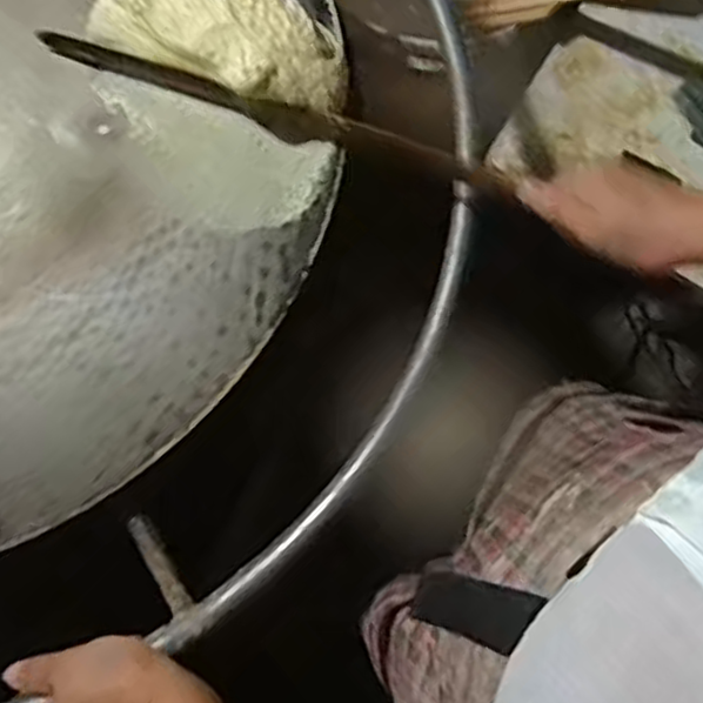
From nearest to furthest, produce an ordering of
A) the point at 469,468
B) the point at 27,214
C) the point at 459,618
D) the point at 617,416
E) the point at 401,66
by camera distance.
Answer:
the point at 459,618 < the point at 27,214 < the point at 617,416 < the point at 401,66 < the point at 469,468

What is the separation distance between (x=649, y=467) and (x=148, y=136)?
1.262 ft

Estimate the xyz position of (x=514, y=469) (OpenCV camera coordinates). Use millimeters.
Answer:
(126, 89, 652)

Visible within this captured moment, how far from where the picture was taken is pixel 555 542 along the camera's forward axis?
0.44 metres

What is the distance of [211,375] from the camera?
53.0 cm

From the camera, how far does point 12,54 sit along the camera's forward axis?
57.7 cm

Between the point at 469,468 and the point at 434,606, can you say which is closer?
the point at 434,606

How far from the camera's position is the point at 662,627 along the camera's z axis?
0.25 m

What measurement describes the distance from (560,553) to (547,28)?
54.8cm

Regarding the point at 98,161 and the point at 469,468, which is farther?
the point at 469,468

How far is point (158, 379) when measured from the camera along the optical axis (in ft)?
1.73

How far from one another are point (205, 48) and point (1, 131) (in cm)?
16.0

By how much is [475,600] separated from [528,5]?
1.875 ft

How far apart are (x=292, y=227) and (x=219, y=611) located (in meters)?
0.24

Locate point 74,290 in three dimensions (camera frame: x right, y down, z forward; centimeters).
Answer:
(-18.2, -4.1, 53.7)

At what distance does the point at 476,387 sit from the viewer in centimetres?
137.9

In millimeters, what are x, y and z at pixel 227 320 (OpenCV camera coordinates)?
(-81, -22, 539)

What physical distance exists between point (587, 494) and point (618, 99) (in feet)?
1.52

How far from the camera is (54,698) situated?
48.9 centimetres

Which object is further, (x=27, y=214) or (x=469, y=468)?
(x=469, y=468)

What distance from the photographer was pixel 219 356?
1.749ft

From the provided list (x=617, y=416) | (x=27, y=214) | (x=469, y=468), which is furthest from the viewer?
(x=469, y=468)

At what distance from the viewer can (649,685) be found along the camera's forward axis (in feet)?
0.78
